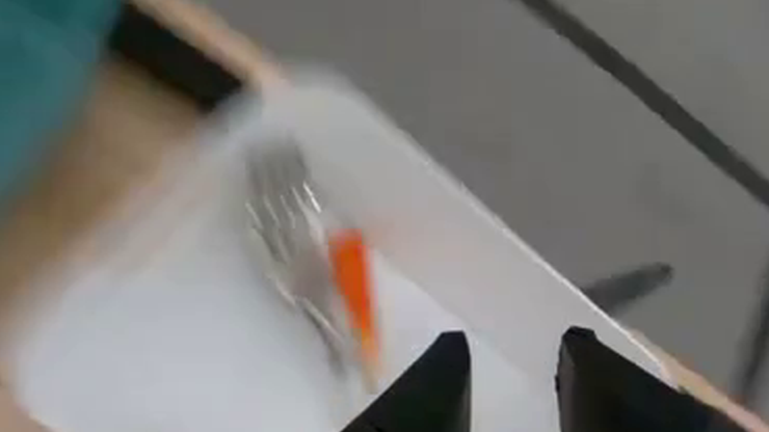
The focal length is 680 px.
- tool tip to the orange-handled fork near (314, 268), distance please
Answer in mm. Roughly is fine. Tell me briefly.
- Looks like 183 mm.
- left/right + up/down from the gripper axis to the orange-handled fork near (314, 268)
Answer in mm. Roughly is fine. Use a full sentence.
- It's 70 mm to the left and 53 mm down in the gripper's frame.
